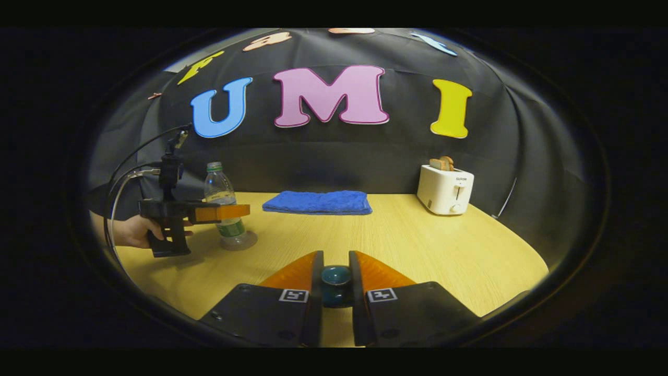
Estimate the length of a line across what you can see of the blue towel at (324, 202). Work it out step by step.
True span ≈ 37.3 cm
Opposite edges: (265, 202), (368, 202)
Apparent span = 368 − 265 = 103 px
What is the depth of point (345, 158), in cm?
60.3
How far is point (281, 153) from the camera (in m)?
0.608
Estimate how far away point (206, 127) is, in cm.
54.9
